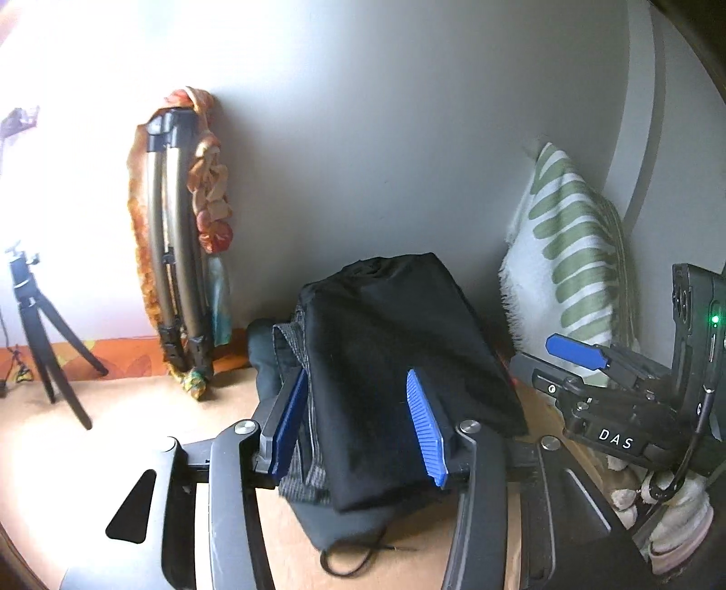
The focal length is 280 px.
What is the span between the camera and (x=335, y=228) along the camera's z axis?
30.9cm

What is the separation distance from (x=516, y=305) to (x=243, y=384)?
45.7 centimetres

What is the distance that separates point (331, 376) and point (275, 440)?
0.429 feet

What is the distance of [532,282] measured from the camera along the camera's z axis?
0.42 metres

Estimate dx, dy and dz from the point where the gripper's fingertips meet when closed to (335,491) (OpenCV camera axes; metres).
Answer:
(-0.014, 0.083, 0.014)

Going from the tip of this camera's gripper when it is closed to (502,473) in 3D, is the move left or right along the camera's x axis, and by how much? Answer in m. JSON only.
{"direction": "right", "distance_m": 0.037}

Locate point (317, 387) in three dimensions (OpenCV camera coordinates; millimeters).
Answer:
(-30, 63, 196)

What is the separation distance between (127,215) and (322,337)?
0.24 m

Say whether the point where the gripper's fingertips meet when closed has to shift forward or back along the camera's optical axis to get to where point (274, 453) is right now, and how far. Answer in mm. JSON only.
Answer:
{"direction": "back", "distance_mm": 63}

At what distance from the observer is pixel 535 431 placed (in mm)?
340

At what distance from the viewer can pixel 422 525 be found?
20.7 centimetres

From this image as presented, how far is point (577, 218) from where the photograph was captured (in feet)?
1.16

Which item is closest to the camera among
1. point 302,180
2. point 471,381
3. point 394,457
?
point 394,457

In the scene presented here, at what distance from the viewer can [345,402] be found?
0.18m

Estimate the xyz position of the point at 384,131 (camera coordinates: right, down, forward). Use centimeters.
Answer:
(2.8, -18.8, 26.9)

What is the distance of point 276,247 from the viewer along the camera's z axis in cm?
29.4

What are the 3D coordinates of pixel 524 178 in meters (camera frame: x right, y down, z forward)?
(0.280, -0.208, 0.382)

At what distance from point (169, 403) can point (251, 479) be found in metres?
0.28

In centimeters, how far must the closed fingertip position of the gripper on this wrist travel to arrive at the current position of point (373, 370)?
8.0

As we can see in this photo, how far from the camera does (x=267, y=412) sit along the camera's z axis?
0.278 feet

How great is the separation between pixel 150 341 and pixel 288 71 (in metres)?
0.36

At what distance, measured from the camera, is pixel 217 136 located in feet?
0.69

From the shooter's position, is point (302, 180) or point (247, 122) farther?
point (302, 180)

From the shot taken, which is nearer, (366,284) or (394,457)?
(394,457)

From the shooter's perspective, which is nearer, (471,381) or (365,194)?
(471,381)

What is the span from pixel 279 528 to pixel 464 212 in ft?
1.43

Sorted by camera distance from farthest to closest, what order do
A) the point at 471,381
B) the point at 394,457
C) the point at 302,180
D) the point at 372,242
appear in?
the point at 372,242 > the point at 302,180 > the point at 471,381 > the point at 394,457
